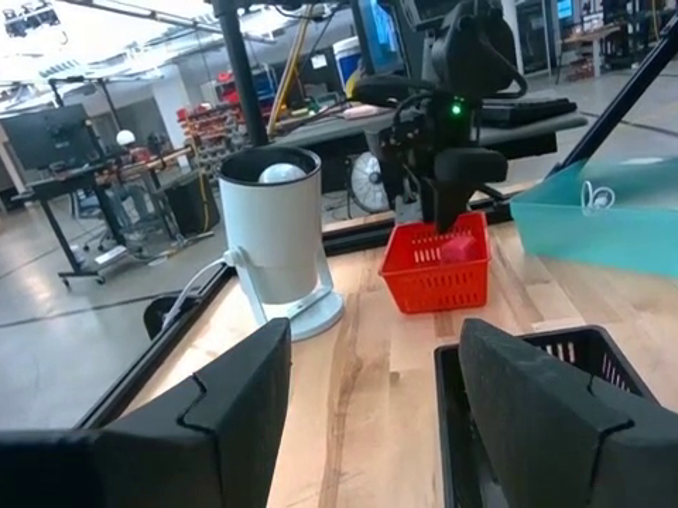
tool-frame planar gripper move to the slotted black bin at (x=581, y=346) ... 15.4 cm right; 10.7 cm down
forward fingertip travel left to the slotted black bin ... 17.3 cm
